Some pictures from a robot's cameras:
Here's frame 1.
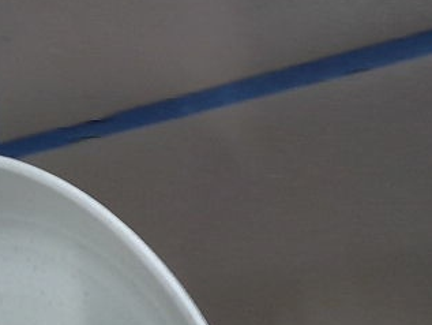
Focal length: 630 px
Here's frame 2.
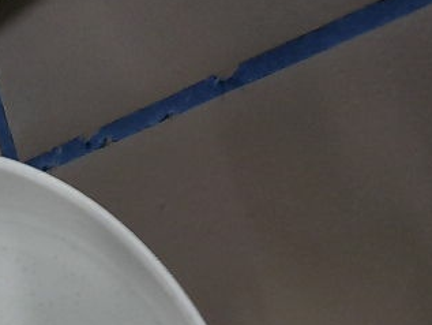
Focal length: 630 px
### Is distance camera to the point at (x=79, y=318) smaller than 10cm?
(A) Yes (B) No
(B)

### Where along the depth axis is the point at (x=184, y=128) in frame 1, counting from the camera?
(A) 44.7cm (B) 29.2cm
(B)

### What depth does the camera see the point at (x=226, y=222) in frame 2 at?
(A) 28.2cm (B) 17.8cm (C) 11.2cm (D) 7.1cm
(A)

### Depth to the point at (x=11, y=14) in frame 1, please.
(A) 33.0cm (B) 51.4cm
(A)

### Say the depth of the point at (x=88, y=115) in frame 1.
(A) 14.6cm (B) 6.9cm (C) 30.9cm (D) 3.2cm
(C)

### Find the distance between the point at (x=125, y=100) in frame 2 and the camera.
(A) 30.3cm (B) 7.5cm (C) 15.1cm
(A)

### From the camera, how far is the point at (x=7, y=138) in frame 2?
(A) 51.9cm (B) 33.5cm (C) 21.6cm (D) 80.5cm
(B)

